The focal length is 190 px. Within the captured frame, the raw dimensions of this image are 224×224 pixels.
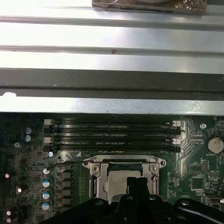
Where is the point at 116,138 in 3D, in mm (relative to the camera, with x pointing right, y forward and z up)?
(6, 225, -33)

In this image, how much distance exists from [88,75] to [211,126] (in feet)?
0.667

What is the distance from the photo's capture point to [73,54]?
257 mm

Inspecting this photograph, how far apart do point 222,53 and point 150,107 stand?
239 millimetres

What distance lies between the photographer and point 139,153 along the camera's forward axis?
0.736ft

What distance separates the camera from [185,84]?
0.078 m

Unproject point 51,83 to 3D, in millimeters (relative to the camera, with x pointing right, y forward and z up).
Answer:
(-25, 79, 12)

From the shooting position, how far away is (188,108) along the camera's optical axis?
0.260ft

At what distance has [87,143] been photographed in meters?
0.226

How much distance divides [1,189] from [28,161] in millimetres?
38

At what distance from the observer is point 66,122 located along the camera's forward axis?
227mm

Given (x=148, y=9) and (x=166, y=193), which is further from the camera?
(x=148, y=9)

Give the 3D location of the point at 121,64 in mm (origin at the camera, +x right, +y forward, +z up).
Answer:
(13, 256, 65)

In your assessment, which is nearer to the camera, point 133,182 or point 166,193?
point 133,182

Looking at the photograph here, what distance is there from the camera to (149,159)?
0.223 m

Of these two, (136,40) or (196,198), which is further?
(136,40)

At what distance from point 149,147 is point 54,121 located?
0.117 m

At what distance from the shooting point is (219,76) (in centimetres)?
7.8

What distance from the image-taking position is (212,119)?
227 mm

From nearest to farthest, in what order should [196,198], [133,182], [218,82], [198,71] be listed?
[218,82] < [133,182] < [196,198] < [198,71]

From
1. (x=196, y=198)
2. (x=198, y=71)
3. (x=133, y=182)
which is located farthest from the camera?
(x=198, y=71)

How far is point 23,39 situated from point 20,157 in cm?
15.6

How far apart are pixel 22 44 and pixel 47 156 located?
0.504ft
